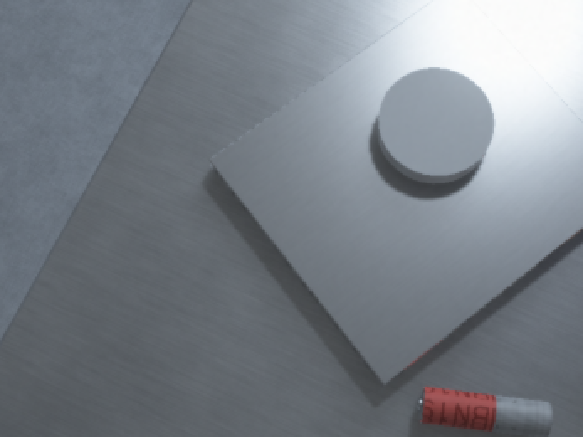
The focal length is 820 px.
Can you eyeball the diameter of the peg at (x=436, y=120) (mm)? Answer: 48 mm
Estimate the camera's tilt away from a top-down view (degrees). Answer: 16°
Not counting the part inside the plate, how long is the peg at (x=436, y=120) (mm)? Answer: 10 mm
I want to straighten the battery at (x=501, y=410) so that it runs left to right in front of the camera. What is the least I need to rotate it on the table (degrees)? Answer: 8°
